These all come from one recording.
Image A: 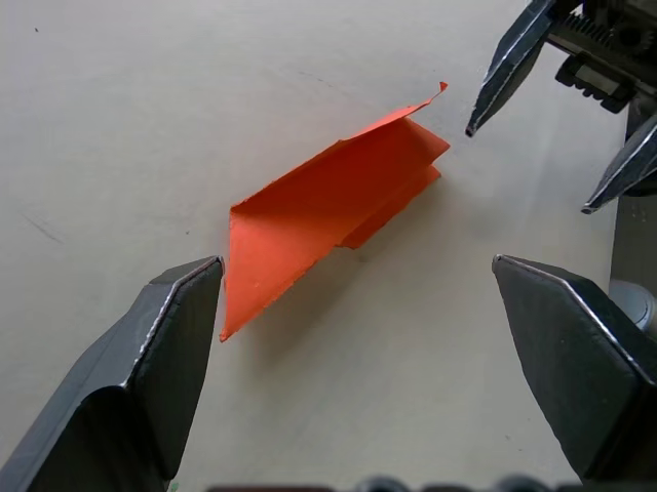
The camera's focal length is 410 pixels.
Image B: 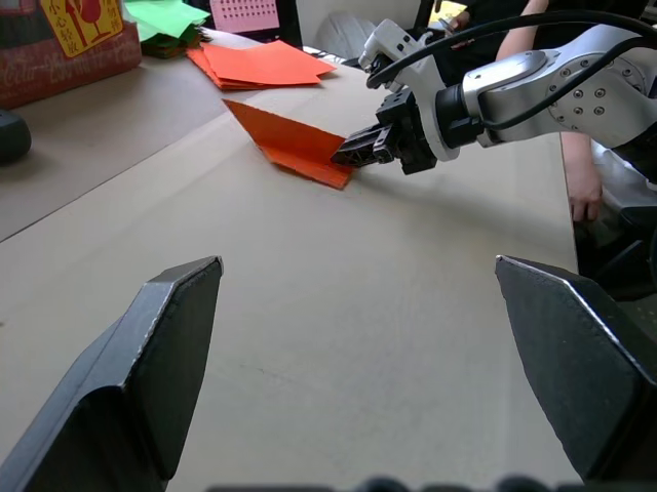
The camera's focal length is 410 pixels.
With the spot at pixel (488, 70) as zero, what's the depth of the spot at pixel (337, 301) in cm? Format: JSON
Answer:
{"answer_cm": -4.4}
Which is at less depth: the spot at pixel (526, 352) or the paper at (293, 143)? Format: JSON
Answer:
{"answer": "spot at pixel (526, 352)"}
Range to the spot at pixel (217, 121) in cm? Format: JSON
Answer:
{"answer_cm": 46.4}
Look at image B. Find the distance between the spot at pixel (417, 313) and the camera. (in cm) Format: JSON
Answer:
{"answer_cm": 27.4}
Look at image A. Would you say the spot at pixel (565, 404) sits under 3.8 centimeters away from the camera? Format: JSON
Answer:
{"answer": false}
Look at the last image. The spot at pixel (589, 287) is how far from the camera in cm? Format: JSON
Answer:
{"answer_cm": 7.3}
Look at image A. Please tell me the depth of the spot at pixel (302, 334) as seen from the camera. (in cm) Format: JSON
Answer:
{"answer_cm": 14.9}
